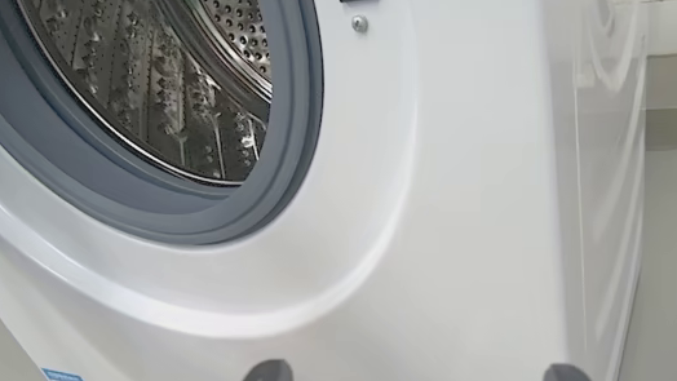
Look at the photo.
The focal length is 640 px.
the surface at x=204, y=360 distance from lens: 53.6 centimetres
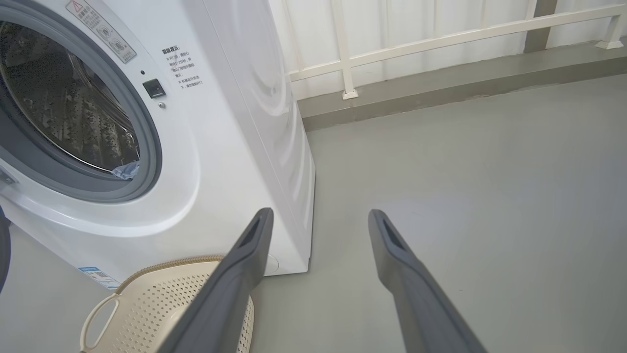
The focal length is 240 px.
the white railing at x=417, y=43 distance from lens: 96.5 centimetres
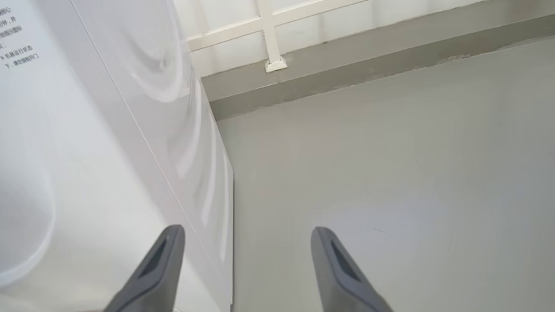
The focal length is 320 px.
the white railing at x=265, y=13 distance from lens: 98.7 centimetres
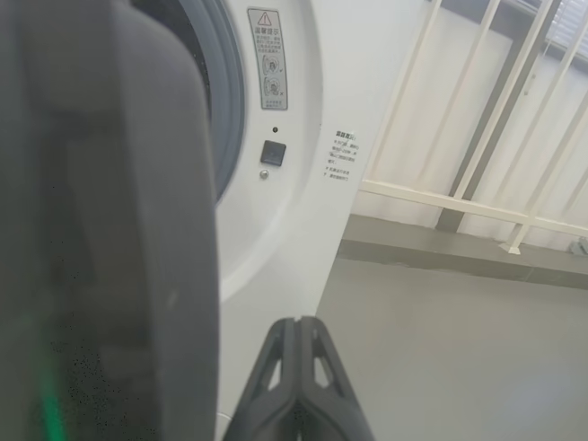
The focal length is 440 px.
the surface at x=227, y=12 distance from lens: 35.2 centimetres
